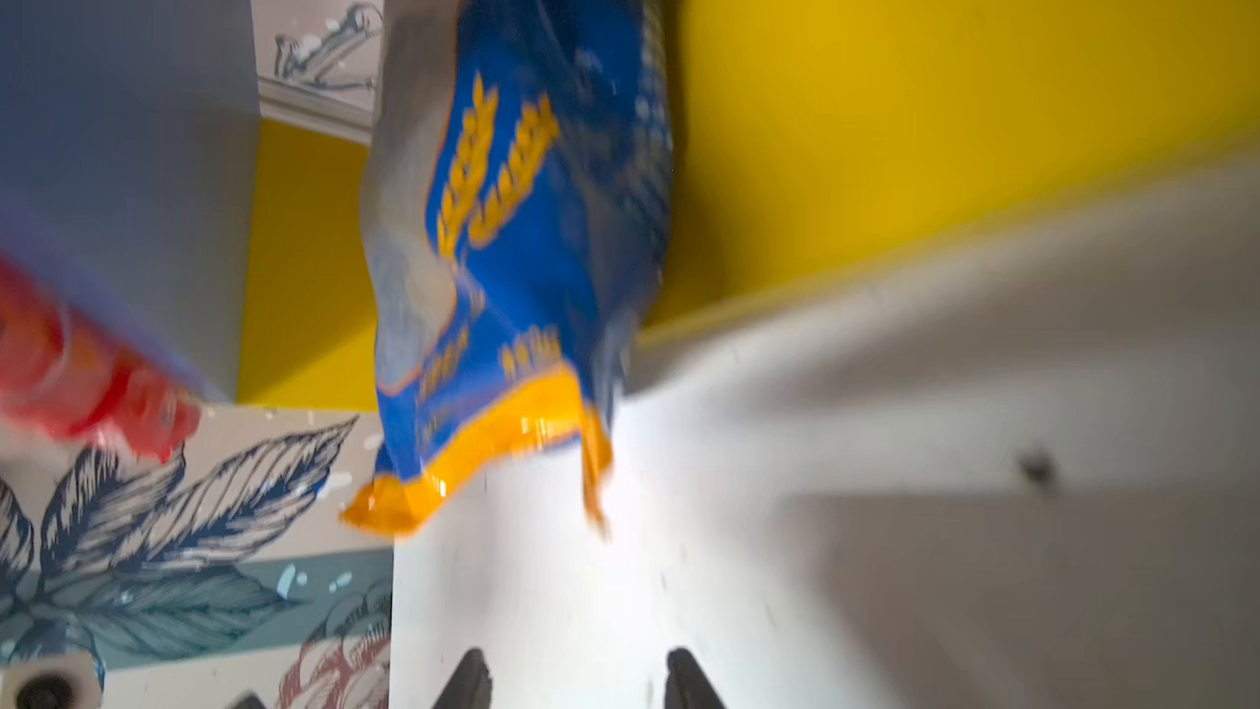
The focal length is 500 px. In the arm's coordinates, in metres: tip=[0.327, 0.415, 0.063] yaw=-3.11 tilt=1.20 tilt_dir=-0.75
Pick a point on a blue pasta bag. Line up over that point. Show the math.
Blue pasta bag: pixel (517, 183)
Going straight down, the gripper lands at: (755, 641)
Error right in the image: about 0.007 m, ignoring height (the point only appears left of the landing spot because of the viewpoint)
Error up in the image: about 0.089 m
Image right, in the arm's axes = (cos(yaw), sin(yaw)) = (cos(-3.11), sin(-3.11)) = (-1.000, -0.032)
Image up, in the arm's axes = (-sin(yaw), cos(yaw)) = (0.032, -1.000)
Move = error right * image right + error up * image up = 0.007 * (-1.000, -0.032) + 0.089 * (0.032, -1.000) = (-0.004, -0.089) m
Goal = tip + move = (0.327, 0.415) + (-0.004, -0.089) = (0.323, 0.326) m
Length of the move = sqrt((-0.004)^2 + (-0.089)^2) = 0.089 m
Lined up to begin with (within 0.02 m)? 0.089 >= 0.02, so no
